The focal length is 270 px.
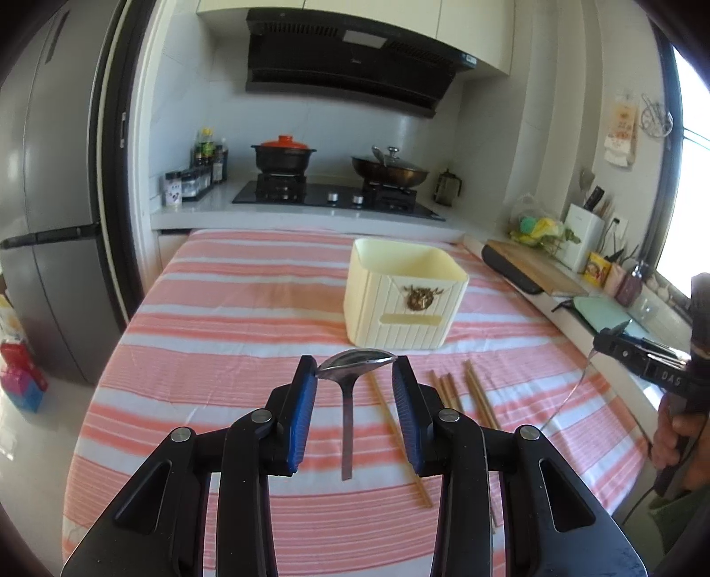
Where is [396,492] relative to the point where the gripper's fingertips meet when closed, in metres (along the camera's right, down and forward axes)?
(0.044, 0.162, 0.086)

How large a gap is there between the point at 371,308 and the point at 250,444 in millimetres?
304

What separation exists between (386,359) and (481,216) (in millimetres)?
1174

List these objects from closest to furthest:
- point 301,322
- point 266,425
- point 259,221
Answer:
point 266,425 → point 301,322 → point 259,221

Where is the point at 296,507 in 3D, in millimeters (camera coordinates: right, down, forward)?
(-51, 195, 190)

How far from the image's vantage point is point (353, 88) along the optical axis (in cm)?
95.8

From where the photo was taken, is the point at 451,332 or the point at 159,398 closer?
the point at 159,398

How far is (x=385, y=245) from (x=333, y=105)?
1.01 m

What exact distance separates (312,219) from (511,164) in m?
0.82

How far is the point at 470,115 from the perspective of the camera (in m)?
1.07

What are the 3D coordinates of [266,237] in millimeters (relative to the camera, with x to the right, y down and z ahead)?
(-229, -149, 688)

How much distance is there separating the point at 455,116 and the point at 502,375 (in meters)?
1.38

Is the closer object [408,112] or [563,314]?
[563,314]

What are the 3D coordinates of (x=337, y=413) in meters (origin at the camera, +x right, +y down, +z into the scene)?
(-0.017, 0.138, 0.294)

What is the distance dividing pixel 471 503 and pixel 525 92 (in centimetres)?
126.9

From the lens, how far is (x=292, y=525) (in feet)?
0.56

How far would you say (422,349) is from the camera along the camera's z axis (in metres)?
0.41

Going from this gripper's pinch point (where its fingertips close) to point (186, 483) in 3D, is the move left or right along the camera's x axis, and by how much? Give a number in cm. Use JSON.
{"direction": "left", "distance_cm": 4.3}

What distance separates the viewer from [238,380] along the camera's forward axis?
0.31 meters

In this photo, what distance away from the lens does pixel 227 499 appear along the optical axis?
0.04 m

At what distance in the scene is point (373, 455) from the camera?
25.3cm

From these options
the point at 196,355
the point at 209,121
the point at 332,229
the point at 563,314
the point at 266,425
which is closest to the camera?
the point at 266,425

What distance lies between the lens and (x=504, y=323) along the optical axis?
1.683 feet

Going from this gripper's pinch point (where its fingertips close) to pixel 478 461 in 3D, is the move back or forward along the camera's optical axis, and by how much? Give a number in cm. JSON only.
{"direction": "back", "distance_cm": 7.4}

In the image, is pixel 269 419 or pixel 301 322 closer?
pixel 269 419

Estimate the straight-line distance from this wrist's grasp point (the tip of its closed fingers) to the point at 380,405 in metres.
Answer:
0.21

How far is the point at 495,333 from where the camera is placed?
47.9cm
